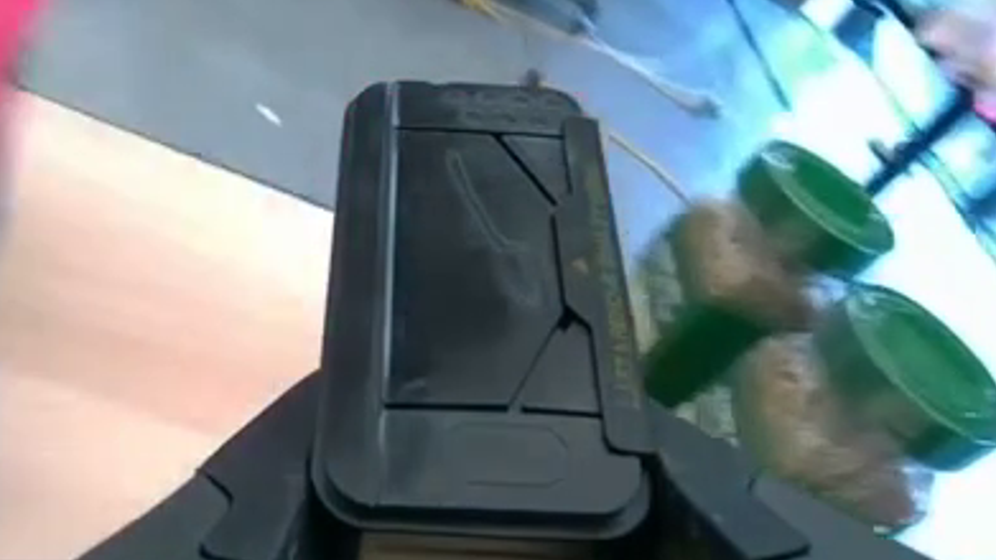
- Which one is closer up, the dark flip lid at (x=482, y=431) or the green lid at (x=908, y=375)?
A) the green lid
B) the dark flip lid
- B
